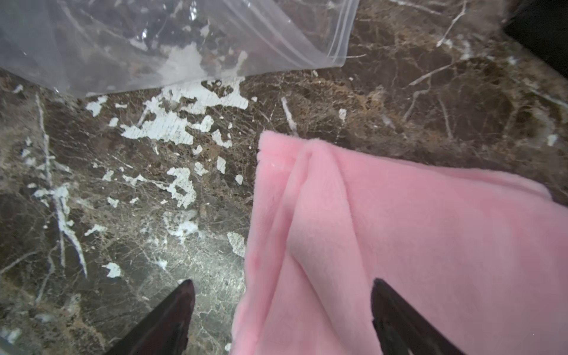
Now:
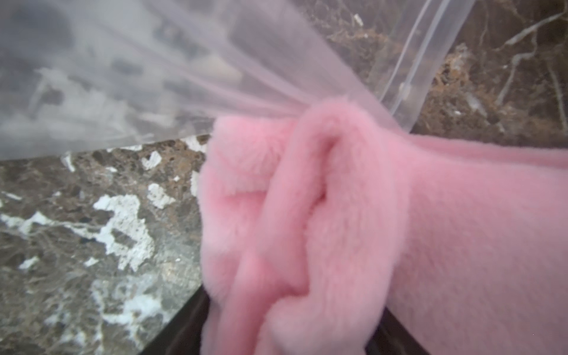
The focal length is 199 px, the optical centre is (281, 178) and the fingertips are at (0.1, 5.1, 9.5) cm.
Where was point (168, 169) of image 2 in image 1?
[205, 155]
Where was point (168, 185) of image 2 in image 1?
[205, 163]
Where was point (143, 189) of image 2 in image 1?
[192, 165]
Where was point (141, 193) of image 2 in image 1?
[191, 167]
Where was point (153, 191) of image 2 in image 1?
[197, 166]
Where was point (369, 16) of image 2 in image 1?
[322, 71]
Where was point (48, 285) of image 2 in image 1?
[142, 212]
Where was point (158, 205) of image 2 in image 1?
[199, 174]
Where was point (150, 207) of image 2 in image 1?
[195, 175]
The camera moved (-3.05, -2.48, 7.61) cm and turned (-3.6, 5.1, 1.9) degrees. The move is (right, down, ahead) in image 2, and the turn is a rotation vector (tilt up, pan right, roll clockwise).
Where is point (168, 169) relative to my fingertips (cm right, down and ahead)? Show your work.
Match in image 1: (205, 155)
Lens distortion: small
Corrected for the turn = (205, 155) rotated by (3.6, -5.1, -1.9) degrees = (182, 144)
Parallax in y = 144 − 169 = -25 px
Pixels from centre = 144 − 178 = -34 px
Depth = (focal length × move down − pixels from centre × move ahead) ÷ parallax = (199 × (-2.48) − (-34) × 7.61) ÷ (-25) = (-493.52 − (-258.74)) ÷ (-25) = -234.78 ÷ (-25) = 9.4 cm
Right of the camera = (x − centre x) × depth ÷ focal length = (168 − 281) × 9.4 ÷ 199 = -5.3 cm
Down from the camera = (y − centre y) × depth ÷ focal length = (169 − 178) × 9.4 ÷ 199 = -0.4 cm
Offset = (right, down, depth) − fingertips = (-5.3, -0.4, 9.4) − (0.1, 5.1, 9.5) = (-5.4, -5.5, -0.1) cm
Between the fingers? no
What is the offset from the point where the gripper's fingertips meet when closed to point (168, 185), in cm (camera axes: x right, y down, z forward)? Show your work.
Match in image 1: (205, 163)
Lens distortion: small, but non-square pixels can throw off triangulation
Depth ≈ 9.9 cm
Right of the camera = (x − centre x) × depth ÷ focal length = (168 − 281) × 9.9 ÷ 199 = -5.6 cm
Down from the camera = (y − centre y) × depth ÷ focal length = (185 − 178) × 9.9 ÷ 199 = 0.3 cm
Offset = (right, down, depth) − fingertips = (-5.6, 0.3, 9.9) − (0.1, 5.1, 9.5) = (-5.7, -4.8, 0.4) cm
Between the fingers? no
